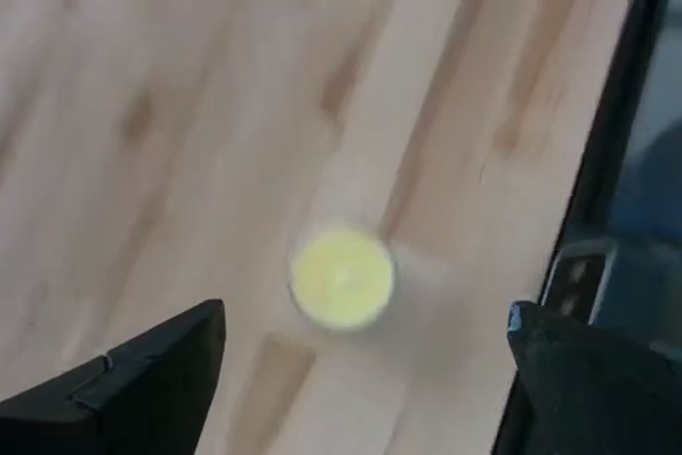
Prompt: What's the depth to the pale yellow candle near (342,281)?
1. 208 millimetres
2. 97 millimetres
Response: 1. 208 millimetres

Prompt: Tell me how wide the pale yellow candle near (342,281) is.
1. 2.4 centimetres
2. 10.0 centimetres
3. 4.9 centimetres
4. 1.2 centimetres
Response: 3. 4.9 centimetres

